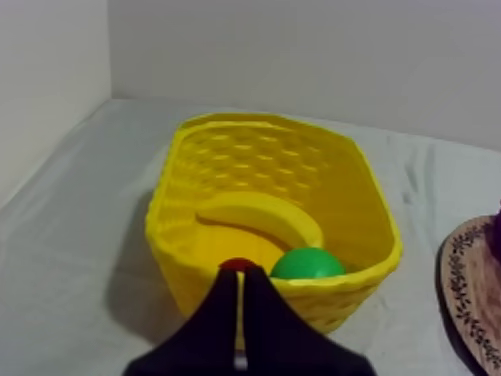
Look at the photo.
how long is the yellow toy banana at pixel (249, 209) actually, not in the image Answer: 13.2 centimeters
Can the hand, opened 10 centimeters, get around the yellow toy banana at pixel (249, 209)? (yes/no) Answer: yes
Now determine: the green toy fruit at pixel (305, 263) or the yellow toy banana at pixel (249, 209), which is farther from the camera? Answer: the yellow toy banana
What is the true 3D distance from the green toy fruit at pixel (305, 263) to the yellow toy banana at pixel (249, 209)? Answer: 13.3 centimeters
